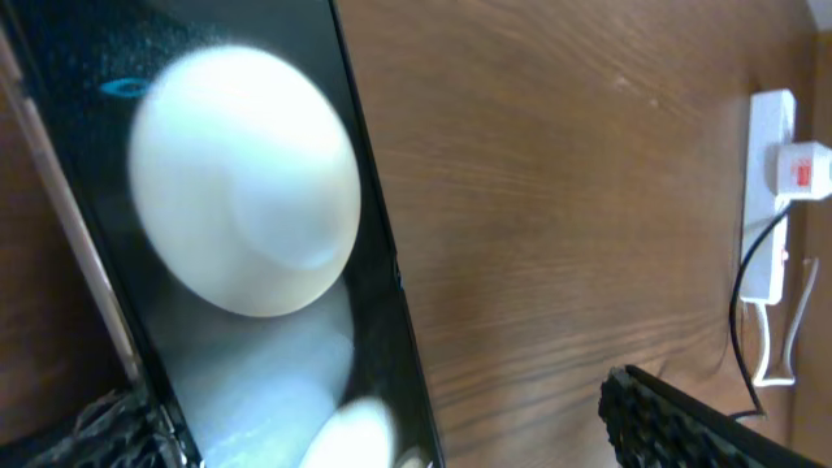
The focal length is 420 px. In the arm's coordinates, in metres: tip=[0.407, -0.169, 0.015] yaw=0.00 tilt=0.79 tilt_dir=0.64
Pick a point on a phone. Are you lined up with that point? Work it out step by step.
Phone: at (87, 50)
Where the gripper would land, going straight down: (353, 355)
Error right in the picture ≈ -0.057 m
Error up in the picture ≈ 0.066 m
Picture right, in the arm's axes = (cos(yaw), sin(yaw)) = (cos(0.00), sin(0.00)) = (1.000, 0.000)
Picture up, in the arm's axes = (-sin(yaw), cos(yaw)) = (0.000, 1.000)
Move = error right * picture right + error up * picture up = -0.057 * (1.000, 0.000) + 0.066 * (0.000, 1.000) = (-0.057, 0.066) m
Goal = tip + move = (0.407, -0.169) + (-0.057, 0.066) = (0.350, -0.103) m
Length of the move = sqrt((-0.057)^2 + 0.066^2) = 0.087 m
Lined up (within 0.02 m)? 0.087 >= 0.02, so no
